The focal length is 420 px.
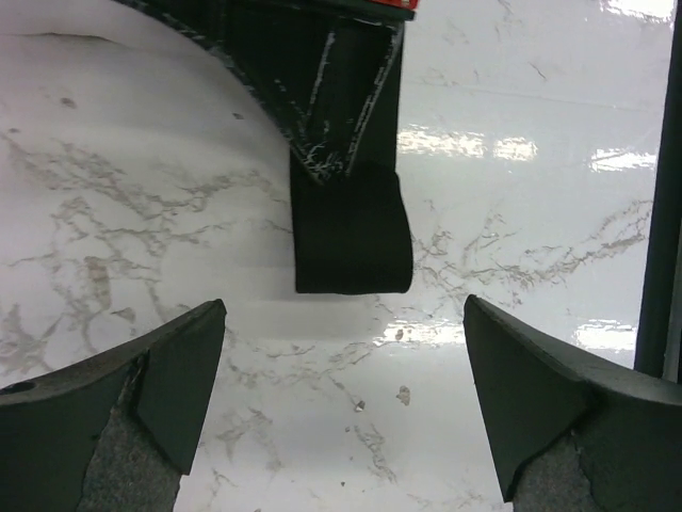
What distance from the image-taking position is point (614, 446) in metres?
0.066

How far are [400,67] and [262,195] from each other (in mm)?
96

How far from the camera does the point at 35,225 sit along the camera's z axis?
20.0 centimetres

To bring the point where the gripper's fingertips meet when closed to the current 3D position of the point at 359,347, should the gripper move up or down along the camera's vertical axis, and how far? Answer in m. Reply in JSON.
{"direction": "down", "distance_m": 0.029}

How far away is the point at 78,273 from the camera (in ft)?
0.669

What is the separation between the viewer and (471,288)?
230 millimetres

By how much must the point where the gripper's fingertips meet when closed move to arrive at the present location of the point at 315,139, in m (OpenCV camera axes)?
(-0.012, -0.070, 0.030)

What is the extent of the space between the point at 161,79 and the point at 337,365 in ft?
0.555

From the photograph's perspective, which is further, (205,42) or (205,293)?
(205,293)

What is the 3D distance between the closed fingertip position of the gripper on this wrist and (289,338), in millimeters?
79

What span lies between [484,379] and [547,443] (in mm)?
40

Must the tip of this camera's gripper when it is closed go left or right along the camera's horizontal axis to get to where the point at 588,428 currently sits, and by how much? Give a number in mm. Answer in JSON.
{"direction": "right", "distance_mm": 45}

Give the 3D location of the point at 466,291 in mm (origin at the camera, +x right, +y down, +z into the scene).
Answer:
(65, 19, 230)

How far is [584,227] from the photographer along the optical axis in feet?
0.776

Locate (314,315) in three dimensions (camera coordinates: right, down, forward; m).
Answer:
(-0.017, 0.030, 0.220)

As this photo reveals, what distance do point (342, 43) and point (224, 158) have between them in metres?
0.086

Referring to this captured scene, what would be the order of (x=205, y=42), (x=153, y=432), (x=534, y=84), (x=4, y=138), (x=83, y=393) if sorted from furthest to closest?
1. (x=534, y=84)
2. (x=4, y=138)
3. (x=205, y=42)
4. (x=153, y=432)
5. (x=83, y=393)

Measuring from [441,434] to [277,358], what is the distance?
0.334 ft

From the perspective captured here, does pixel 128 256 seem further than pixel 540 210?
No

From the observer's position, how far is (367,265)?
17.9 cm

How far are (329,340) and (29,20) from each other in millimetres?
210

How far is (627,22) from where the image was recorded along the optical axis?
0.231 m

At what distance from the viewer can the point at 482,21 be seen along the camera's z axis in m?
0.221

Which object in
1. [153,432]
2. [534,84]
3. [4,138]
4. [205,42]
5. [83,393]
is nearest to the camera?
[83,393]

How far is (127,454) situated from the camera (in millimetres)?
84

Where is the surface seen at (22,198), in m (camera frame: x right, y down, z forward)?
(-0.156, -0.028, 0.199)

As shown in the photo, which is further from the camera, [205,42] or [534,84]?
[534,84]
